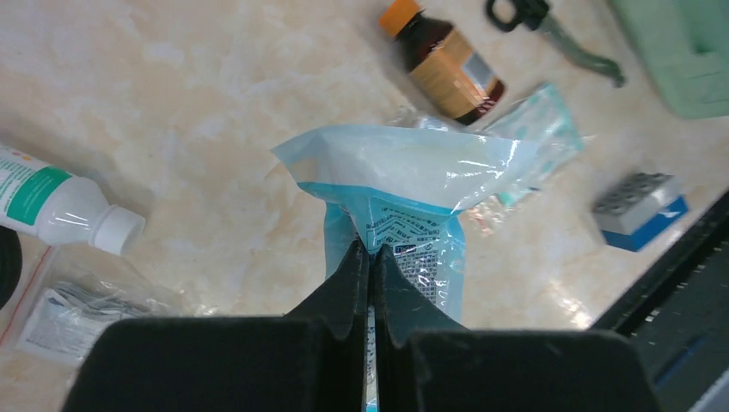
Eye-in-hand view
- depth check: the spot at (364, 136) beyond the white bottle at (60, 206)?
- nope
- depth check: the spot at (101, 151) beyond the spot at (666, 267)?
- nope
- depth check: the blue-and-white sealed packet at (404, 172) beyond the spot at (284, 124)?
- nope
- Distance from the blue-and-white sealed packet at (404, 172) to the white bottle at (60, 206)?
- 21.3 cm
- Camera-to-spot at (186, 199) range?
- 26.7 cm
